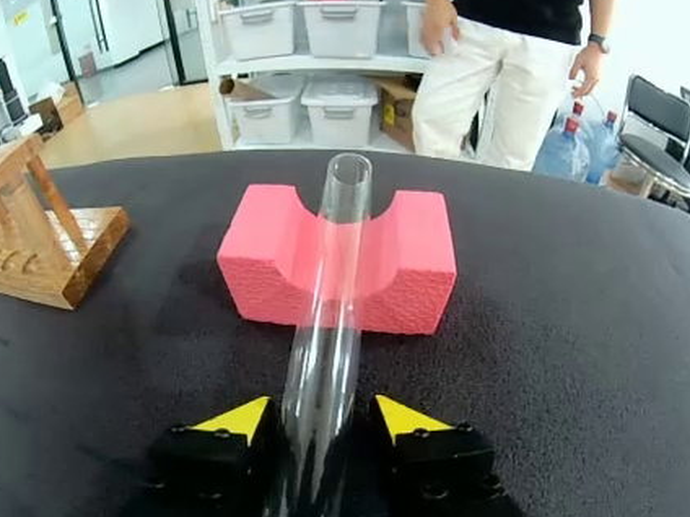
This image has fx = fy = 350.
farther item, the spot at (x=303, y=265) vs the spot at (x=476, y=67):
The spot at (x=476, y=67).
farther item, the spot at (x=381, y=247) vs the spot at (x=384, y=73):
The spot at (x=384, y=73).
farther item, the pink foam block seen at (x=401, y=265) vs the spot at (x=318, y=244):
The spot at (x=318, y=244).
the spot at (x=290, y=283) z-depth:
4.6 inches.
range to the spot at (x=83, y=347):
4.8 inches.
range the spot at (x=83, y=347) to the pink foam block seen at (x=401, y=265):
5.7 inches.
